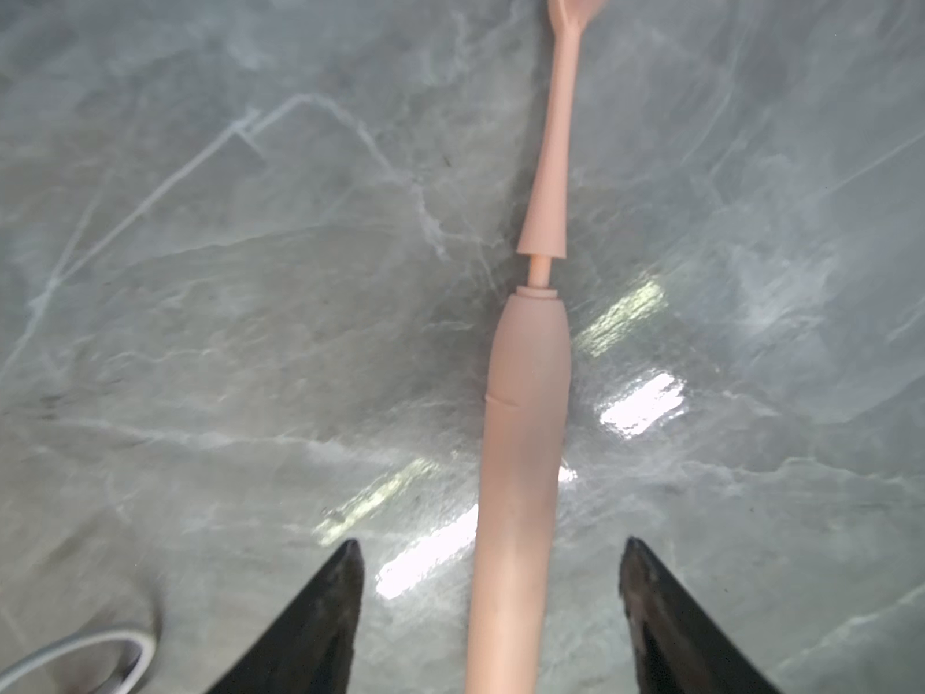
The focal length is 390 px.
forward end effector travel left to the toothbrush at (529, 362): 0.03 metres
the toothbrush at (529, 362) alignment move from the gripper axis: 0.01 metres right, then 0.04 metres up
